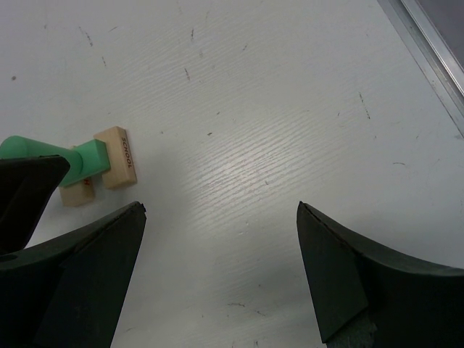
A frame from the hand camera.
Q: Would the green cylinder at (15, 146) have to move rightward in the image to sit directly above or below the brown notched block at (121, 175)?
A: yes
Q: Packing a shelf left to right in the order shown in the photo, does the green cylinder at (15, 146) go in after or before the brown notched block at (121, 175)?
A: before
